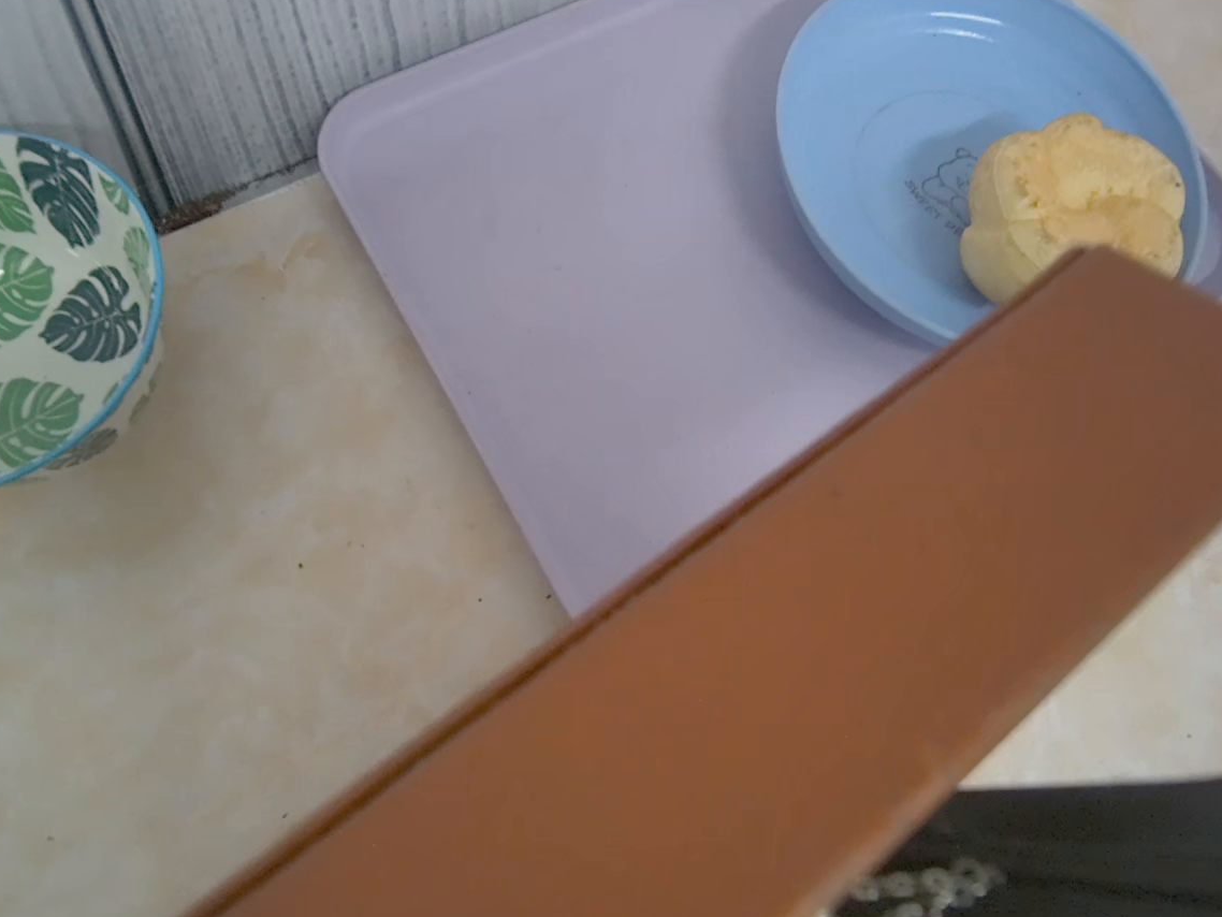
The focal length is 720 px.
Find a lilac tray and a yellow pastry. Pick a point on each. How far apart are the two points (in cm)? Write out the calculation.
Lilac tray: pixel (559, 186), depth ≈ 32.3 cm
Yellow pastry: pixel (1075, 186), depth ≈ 30.1 cm
Offset across the image ≈ 21.6 cm
Depth offset = 32.3 − 30.1 = 2.2 cm
Distance = √(offset across the image² + depth offset²) = √(21.6² + 2.2²) = 21.7 cm
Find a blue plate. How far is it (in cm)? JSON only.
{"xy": [939, 60], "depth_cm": 35.9}
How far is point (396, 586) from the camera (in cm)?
26.6
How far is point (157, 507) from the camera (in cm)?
26.6
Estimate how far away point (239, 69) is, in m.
0.283
